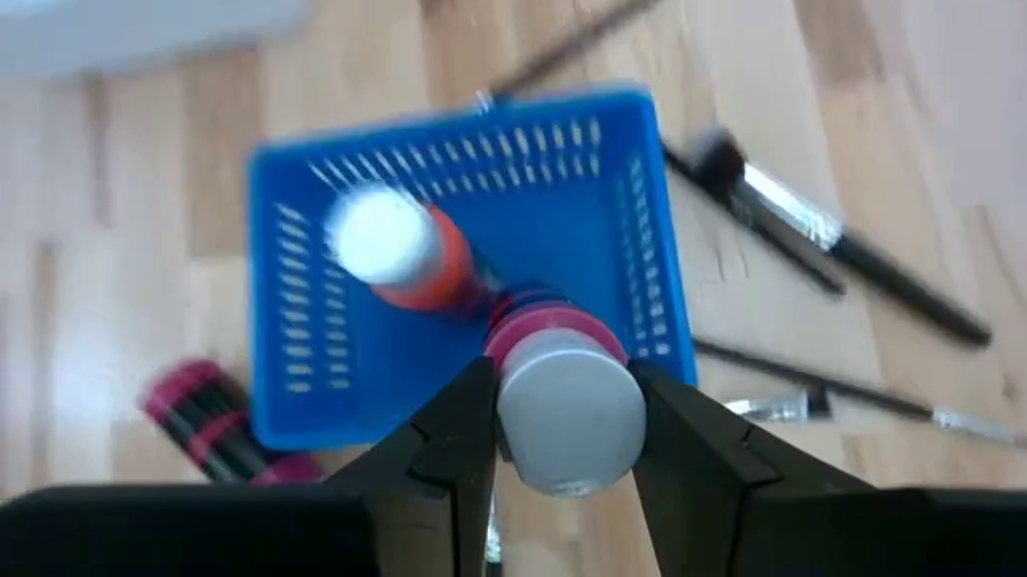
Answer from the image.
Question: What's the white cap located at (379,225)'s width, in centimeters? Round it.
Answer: 3 cm

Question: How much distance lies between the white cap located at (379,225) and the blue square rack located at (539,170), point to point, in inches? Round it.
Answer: 4 in

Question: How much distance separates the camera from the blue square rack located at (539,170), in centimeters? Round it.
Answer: 23 cm

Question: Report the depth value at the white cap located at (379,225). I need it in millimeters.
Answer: 141 mm

